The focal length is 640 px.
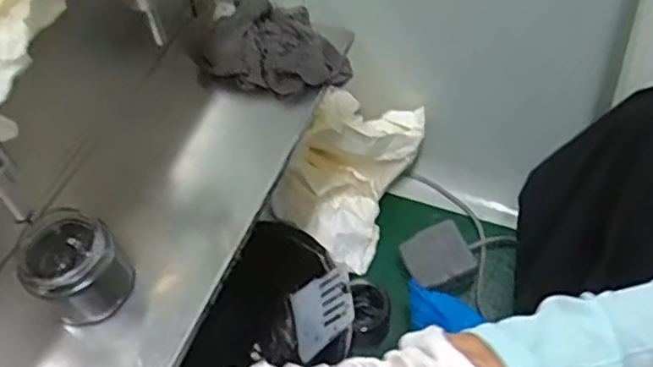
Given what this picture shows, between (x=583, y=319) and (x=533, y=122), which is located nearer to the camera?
(x=583, y=319)

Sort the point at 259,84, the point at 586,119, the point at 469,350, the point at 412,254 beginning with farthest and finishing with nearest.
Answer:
the point at 412,254
the point at 586,119
the point at 259,84
the point at 469,350

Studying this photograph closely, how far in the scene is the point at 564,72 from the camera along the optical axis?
68.8 cm

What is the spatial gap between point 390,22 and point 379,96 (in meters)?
0.106

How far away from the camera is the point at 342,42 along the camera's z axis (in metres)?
0.653

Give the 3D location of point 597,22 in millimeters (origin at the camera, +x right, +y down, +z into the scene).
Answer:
(255, -152, 605)

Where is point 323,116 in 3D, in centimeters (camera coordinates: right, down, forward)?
(-0.4, -8.6, 82.4)

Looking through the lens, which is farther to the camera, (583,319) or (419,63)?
(419,63)

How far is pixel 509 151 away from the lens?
32.16 inches

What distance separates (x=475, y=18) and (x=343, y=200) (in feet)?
0.935

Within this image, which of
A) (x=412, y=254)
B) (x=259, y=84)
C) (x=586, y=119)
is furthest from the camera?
(x=412, y=254)

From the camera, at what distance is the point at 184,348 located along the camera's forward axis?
472mm

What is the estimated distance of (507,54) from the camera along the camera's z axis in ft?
2.376

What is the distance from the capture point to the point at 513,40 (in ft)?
2.306

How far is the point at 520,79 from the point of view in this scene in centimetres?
73.7

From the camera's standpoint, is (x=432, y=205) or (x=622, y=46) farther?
(x=432, y=205)

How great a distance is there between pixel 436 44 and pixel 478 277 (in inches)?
11.60

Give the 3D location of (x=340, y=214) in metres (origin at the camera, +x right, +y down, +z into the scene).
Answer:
(0.018, 0.039, 0.812)

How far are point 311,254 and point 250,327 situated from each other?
0.110 m

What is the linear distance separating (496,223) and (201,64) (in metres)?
0.453

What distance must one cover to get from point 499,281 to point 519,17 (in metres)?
0.337

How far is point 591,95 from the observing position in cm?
69.1

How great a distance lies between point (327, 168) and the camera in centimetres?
87.8
